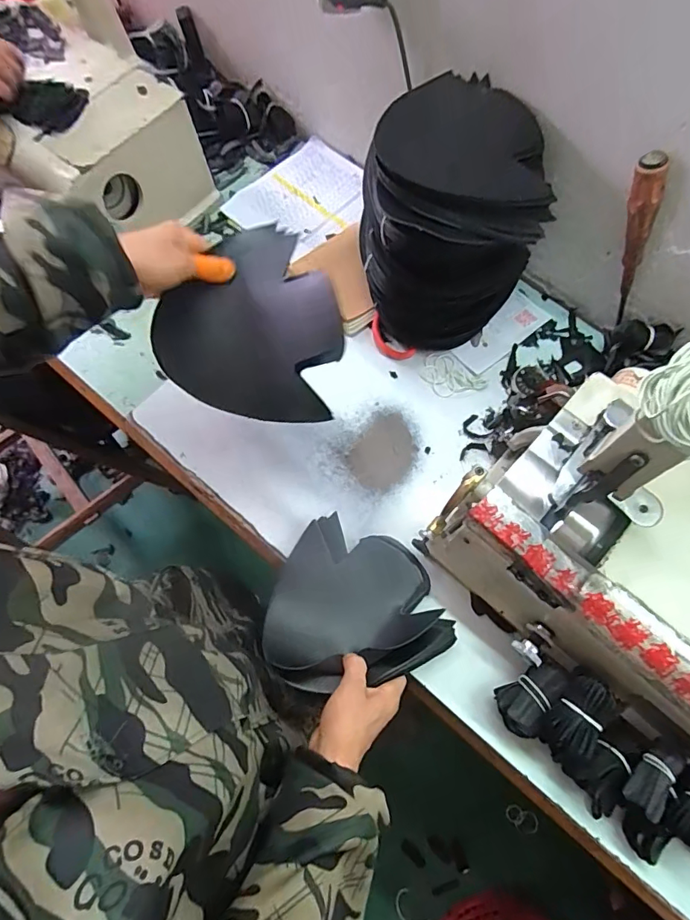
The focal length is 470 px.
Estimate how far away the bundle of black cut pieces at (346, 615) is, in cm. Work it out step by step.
Edges: (261, 632), (455, 632)
Real size ≈ 21.4 cm
Size in pixels = 455 - 261 = 194 px
Distance = focal length · real size / size in pixels = 470 · 21.4 / 194 = 51.8 cm
